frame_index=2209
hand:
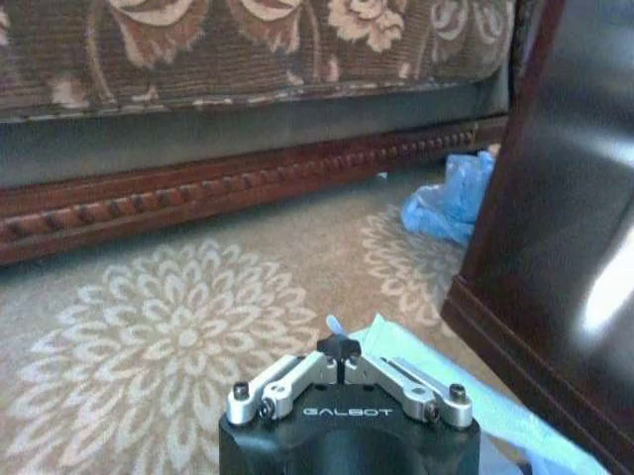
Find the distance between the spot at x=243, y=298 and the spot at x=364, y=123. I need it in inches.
~17.3 inches

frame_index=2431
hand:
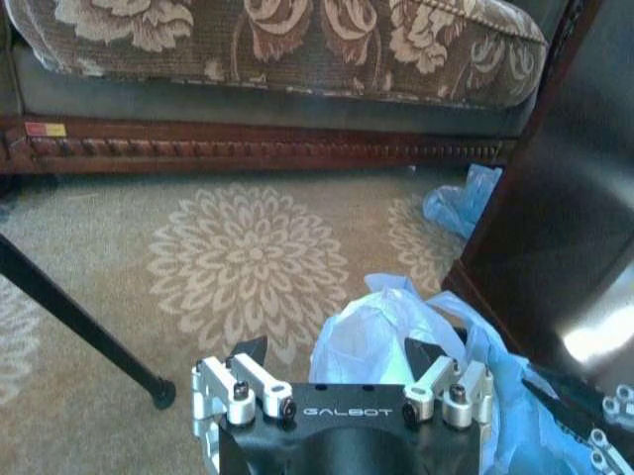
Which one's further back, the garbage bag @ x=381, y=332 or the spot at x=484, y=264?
The spot at x=484, y=264

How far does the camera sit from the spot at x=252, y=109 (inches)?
~29.6 inches

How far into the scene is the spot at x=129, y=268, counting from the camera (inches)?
~25.2 inches

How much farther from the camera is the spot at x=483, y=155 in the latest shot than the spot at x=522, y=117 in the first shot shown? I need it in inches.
28.5 inches

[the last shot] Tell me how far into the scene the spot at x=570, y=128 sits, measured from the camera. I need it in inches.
~23.0 inches

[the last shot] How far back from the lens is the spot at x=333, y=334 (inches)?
~9.0 inches

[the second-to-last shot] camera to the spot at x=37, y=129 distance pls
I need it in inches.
~17.5 inches

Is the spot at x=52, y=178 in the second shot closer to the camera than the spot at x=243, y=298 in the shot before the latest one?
No

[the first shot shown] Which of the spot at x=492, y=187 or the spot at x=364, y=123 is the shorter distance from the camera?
The spot at x=492, y=187

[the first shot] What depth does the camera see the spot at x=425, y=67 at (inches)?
~28.4 inches

